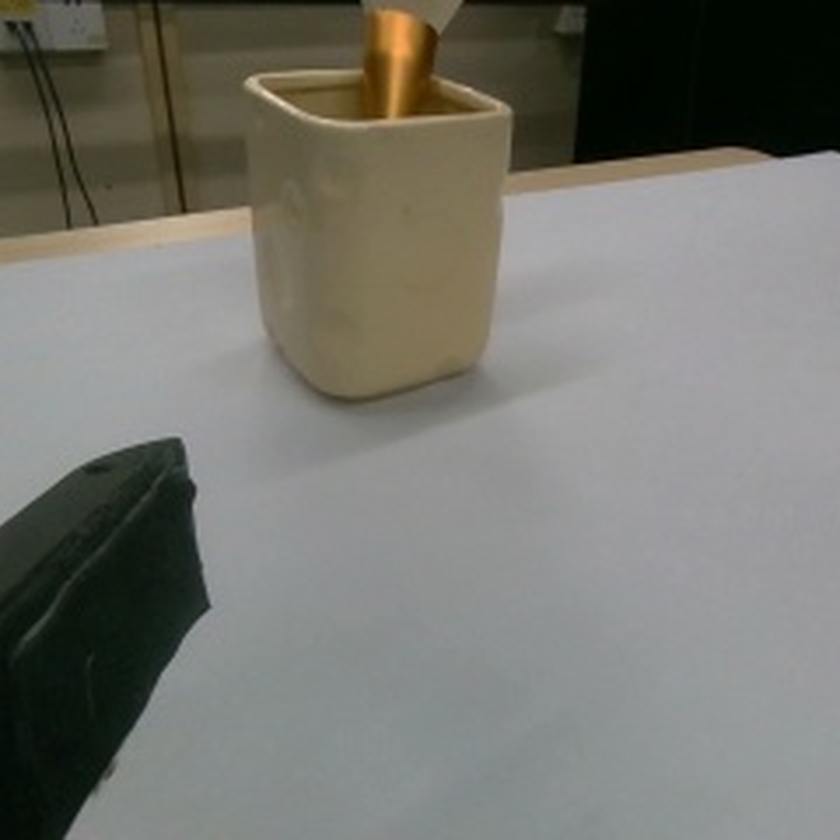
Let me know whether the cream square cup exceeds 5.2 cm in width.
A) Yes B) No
A)
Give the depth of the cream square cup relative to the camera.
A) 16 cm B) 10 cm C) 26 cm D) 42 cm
C)
